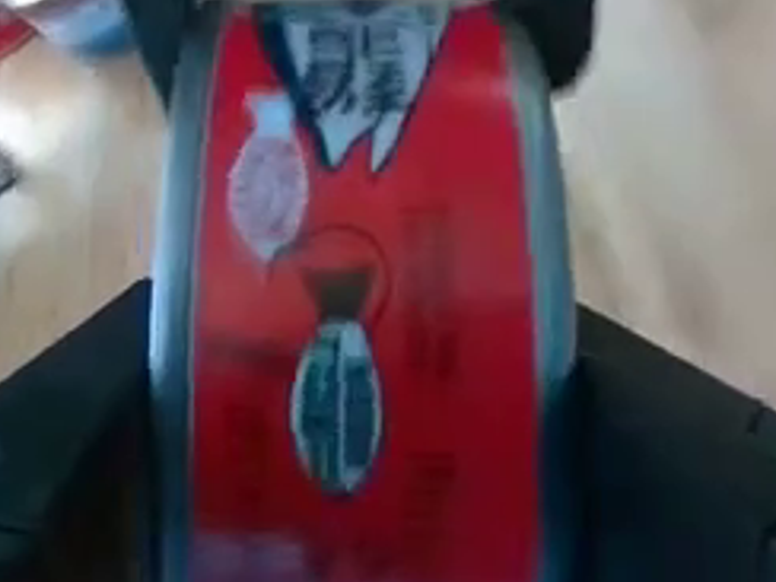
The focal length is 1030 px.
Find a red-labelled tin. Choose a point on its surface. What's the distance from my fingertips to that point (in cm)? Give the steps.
Where the fingertips would meet: at (347, 330), depth ≈ 11.0 cm
Red-labelled tin: at (360, 271), depth ≈ 8.6 cm
Forward = object depth - fingertip depth = 8.6 - 11.0 = -2.4 cm
Right of the fingertips ≈ -0.1 cm
Down from the fingertips ≈ -0.9 cm
Total distance = √(forward² + right² + down²) = √((-2.4)² + (-0.1)² + (-0.9)²) = 2.6 cm
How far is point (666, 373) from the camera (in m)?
0.081
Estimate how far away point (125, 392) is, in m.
0.077
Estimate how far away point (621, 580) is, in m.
0.076
